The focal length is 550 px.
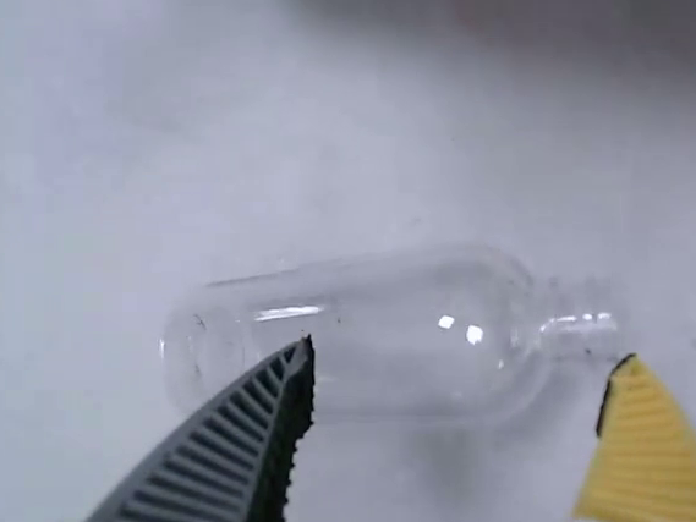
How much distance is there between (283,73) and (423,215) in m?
0.056

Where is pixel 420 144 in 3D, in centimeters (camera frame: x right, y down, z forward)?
(1.9, -3.1, 14.6)

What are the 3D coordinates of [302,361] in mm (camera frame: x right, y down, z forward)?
(-10, 21, 116)

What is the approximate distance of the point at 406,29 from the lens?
5.44 inches

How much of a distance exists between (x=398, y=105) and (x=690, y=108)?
6.6 centimetres

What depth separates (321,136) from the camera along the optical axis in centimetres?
15.6

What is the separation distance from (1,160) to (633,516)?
0.734 feet

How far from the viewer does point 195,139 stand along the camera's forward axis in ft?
0.566

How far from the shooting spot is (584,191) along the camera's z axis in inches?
5.18

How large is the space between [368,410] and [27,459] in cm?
17.8

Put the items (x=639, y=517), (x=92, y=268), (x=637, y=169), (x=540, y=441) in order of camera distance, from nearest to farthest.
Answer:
1. (x=639, y=517)
2. (x=637, y=169)
3. (x=540, y=441)
4. (x=92, y=268)

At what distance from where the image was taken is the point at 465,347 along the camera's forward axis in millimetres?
157

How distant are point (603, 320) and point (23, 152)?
199 millimetres

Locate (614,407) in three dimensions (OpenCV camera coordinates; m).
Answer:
(0.048, 0.027, 0.099)

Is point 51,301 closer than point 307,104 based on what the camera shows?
No

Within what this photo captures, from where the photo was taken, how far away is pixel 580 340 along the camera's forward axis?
5.65 inches

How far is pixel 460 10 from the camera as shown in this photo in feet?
0.431

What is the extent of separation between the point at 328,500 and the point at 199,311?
8.1 cm

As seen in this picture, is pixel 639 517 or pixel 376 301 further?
pixel 376 301

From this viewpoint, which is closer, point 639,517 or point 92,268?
point 639,517

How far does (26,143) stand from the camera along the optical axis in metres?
0.199

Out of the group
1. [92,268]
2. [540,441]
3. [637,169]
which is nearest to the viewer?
[637,169]

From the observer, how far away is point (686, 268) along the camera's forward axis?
0.127 metres
